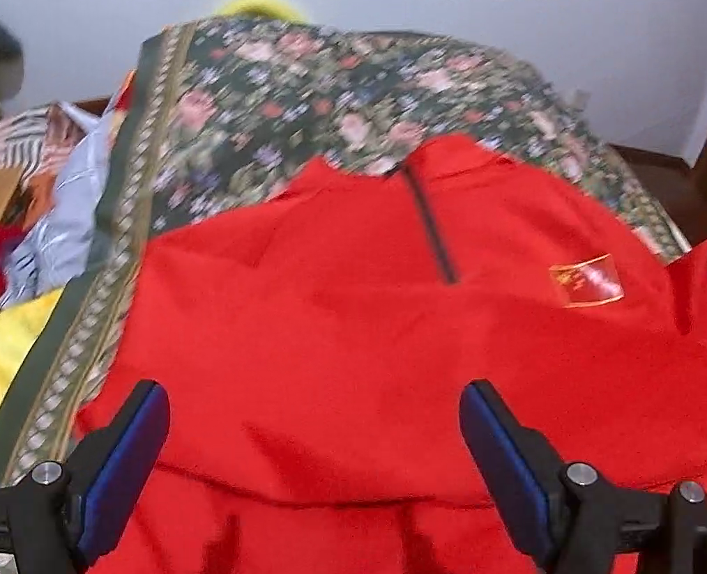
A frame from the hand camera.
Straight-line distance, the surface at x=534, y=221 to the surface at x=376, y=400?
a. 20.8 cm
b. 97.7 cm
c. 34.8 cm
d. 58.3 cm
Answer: a
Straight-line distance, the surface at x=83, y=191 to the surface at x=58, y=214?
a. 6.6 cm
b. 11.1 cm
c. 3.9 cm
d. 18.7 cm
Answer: c
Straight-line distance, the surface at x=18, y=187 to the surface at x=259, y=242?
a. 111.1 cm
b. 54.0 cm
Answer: b
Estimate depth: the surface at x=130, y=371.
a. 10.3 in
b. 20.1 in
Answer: a
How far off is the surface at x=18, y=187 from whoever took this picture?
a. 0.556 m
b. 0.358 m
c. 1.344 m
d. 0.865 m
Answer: a
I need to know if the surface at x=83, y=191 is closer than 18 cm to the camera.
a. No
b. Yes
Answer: a
